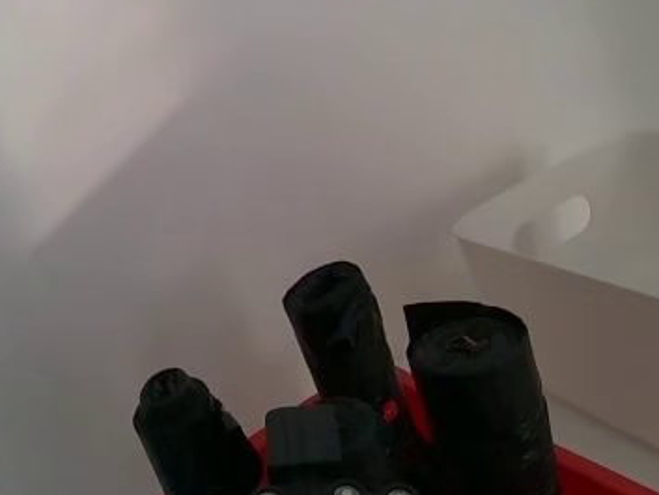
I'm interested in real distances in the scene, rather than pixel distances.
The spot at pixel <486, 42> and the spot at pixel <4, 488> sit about 0.484 m from each other.
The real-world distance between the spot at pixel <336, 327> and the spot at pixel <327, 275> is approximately 0.032 m.
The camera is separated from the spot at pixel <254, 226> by 0.523 m.
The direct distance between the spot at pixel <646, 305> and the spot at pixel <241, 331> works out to 0.264 m.
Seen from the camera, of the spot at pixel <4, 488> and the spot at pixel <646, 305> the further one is the spot at pixel <4, 488>.
